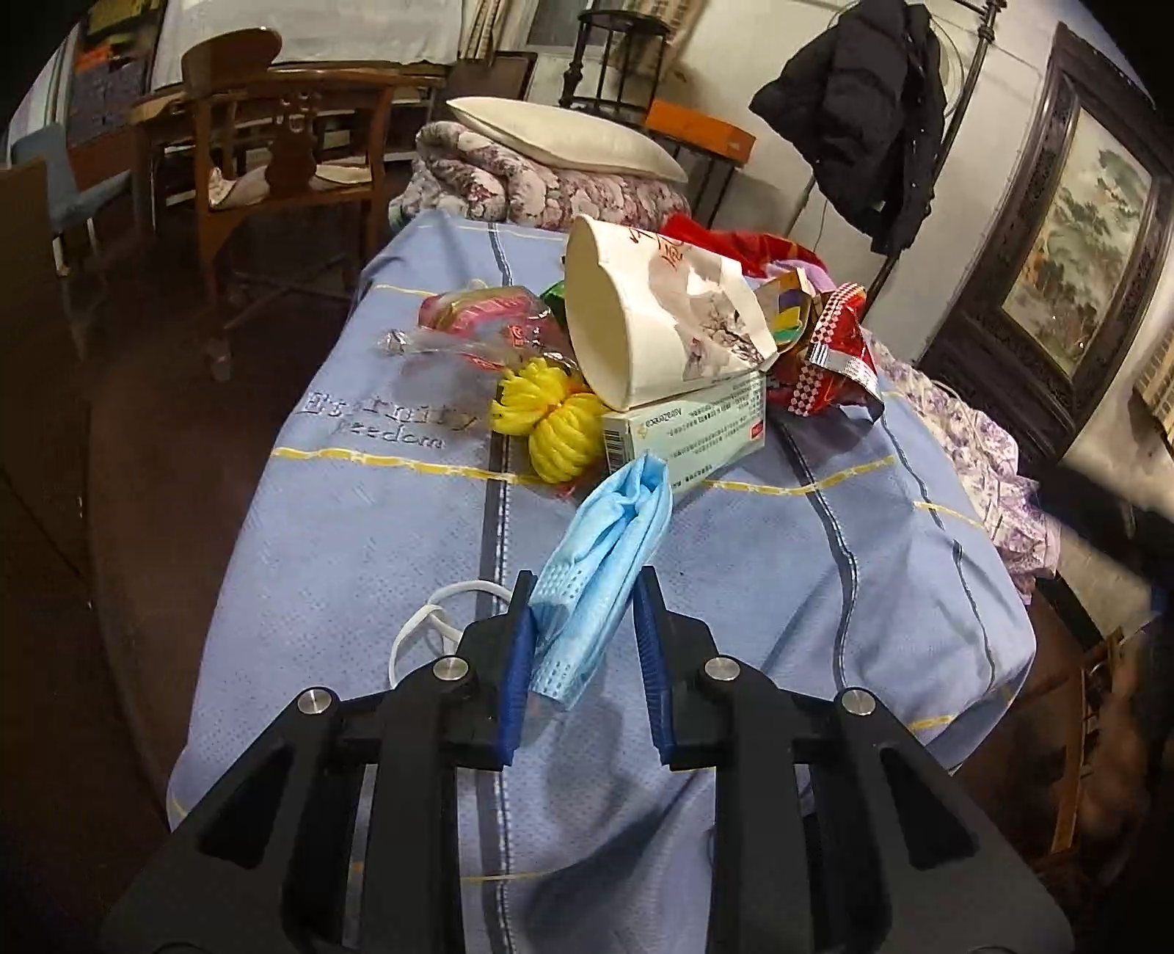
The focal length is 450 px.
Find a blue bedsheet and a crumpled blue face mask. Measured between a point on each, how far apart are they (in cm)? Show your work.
Blue bedsheet: at (353, 514), depth ~ 15.1 cm
Crumpled blue face mask: at (610, 544), depth ~ 11.9 cm
Offset in the image plane ~ 9.3 cm
Depth offset = 15.1 - 11.9 = 3.2 cm
Distance = sqrt(offset in the image plane**2 + depth offset**2) = sqrt(9.3**2 + 3.2**2) = 9.8 cm
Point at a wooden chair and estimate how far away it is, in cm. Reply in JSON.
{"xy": [279, 147], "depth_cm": 52.8}
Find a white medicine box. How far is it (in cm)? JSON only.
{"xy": [690, 434], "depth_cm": 17.8}
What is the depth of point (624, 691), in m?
0.134
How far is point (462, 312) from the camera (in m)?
0.173
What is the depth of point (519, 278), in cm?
32.1
